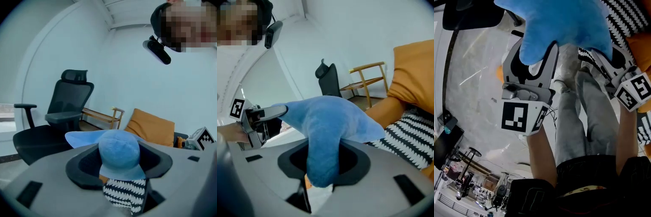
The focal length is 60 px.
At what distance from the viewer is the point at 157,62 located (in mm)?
596

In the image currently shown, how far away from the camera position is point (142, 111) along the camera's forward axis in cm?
66.7

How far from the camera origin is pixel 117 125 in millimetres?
829

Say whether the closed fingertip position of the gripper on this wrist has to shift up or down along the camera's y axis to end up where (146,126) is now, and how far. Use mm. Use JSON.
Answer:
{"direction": "down", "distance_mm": 110}

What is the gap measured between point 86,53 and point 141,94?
43.42 inches

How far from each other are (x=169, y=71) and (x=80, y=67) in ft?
4.13

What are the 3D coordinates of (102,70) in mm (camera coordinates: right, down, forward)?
(-130, -666, 1047)

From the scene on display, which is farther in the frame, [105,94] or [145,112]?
[105,94]

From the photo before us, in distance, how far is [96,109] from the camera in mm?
1052

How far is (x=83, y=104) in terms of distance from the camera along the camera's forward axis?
637 millimetres

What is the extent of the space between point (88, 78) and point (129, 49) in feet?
2.78

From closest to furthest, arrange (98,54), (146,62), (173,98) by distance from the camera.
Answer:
1. (173,98)
2. (146,62)
3. (98,54)

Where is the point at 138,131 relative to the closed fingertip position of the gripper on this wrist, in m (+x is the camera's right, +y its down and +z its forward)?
(0.230, 0.155, 0.399)

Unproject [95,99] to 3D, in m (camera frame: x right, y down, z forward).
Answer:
(-0.208, -0.144, 1.067)

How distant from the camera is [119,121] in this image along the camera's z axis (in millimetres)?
764

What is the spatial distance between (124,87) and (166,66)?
0.66m

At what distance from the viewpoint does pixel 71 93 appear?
65.7 centimetres

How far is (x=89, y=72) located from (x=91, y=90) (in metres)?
0.61

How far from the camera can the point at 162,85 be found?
1.895 ft

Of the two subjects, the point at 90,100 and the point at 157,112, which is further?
the point at 90,100

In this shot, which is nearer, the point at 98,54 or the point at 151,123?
the point at 151,123

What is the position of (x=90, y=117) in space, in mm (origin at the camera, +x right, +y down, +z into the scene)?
(-323, 151, 1117)

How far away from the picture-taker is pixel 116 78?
0.90m

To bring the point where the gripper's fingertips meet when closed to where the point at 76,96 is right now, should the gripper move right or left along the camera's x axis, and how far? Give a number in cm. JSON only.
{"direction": "left", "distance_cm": 36.1}

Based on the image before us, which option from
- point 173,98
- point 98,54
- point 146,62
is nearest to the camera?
point 173,98

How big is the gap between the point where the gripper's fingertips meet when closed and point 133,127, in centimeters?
50.3

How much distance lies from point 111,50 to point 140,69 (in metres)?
0.75
